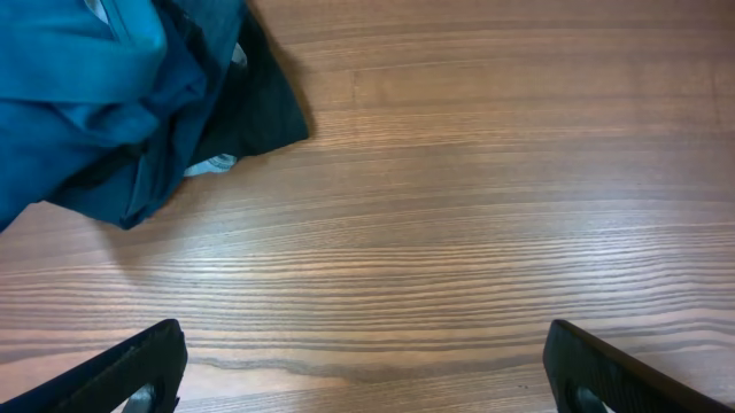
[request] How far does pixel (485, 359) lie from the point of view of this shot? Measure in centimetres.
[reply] about 41.8 centimetres
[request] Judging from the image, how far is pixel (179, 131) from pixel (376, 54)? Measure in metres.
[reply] about 0.252 metres
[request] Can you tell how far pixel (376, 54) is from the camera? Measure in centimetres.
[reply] about 47.1 centimetres
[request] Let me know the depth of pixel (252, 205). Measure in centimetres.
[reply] about 43.2 centimetres
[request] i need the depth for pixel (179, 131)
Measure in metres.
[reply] about 0.366 metres
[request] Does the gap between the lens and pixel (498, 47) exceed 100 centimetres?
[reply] no
